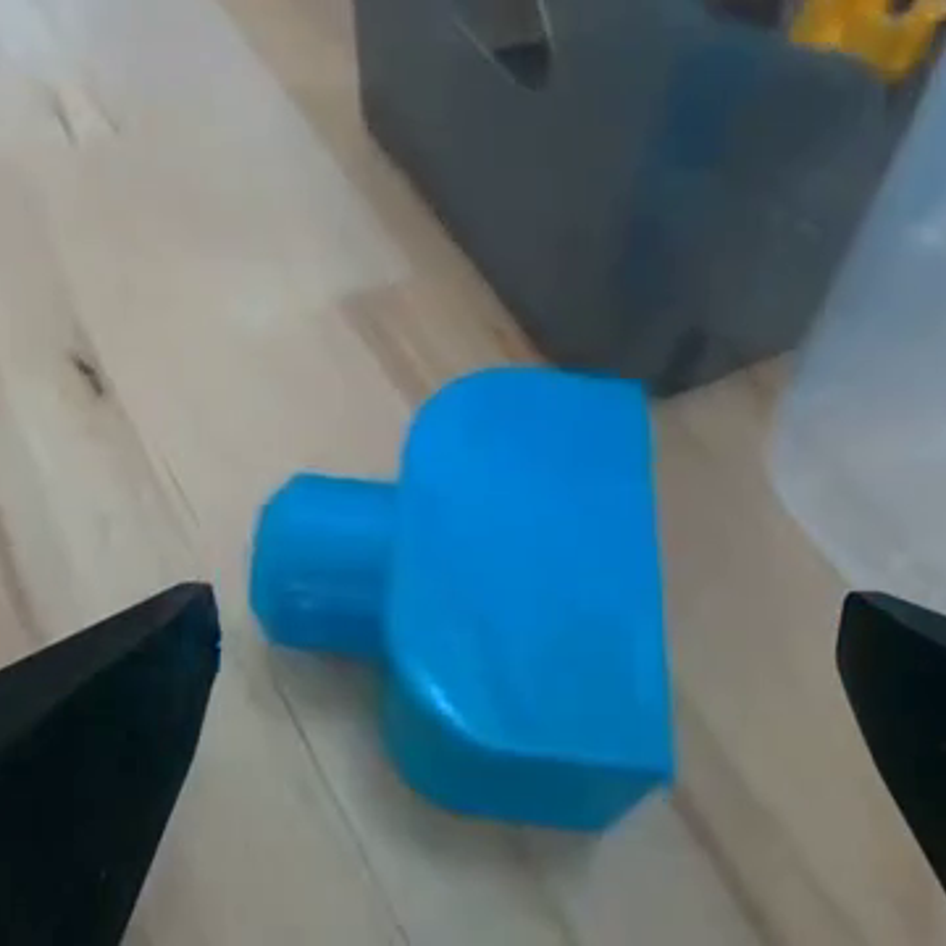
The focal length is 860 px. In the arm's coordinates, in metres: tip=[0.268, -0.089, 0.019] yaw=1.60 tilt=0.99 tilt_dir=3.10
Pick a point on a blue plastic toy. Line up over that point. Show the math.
Blue plastic toy: pixel (466, 574)
Spot straight below the gripper: (529, 634)
Offset right in the image ≈ -0.009 m
Offset up in the image ≈ 0.009 m
Image right, in the arm's axes = (cos(yaw), sin(yaw)) = (cos(1.60), sin(1.60)) = (-0.029, 1.000)
Image up, in the arm's axes = (-sin(yaw), cos(yaw)) = (-1.000, -0.029)
Move = offset right · image right + offset up · image up = -0.009 · (-0.029, 1.000) + 0.009 · (-1.000, -0.029) = (-0.009, -0.009) m
New position = tip + move = (0.268, -0.089) + (-0.009, -0.009) = (0.259, -0.098) m
Distance to move = √((-0.009)² + (-0.009)²) = 0.013 m
Lined up before moving (within 0.02 m)? 0.013 < 0.02, so yes
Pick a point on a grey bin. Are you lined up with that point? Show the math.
Grey bin: pixel (642, 153)
Spot straight below the gripper: (529, 634)
Offset right in the image ≈ 0.015 m
Offset up in the image ≈ 0.068 m
Image right, in the arm's axes = (cos(yaw), sin(yaw)) = (cos(1.60), sin(1.60)) = (-0.029, 1.000)
Image up, in the arm's axes = (-sin(yaw), cos(yaw)) = (-1.000, -0.029)
Move = offset right · image right + offset up · image up = 0.015 · (-0.029, 1.000) + 0.068 · (-1.000, -0.029) = (-0.068, 0.013) m
New position = tip + move = (0.268, -0.089) + (-0.068, 0.013) = (0.200, -0.076) m
Distance to move = √((-0.068)² + 0.013²) = 0.069 m
Lined up (within 0.02 m)? 0.069 ≥ 0.02, so no
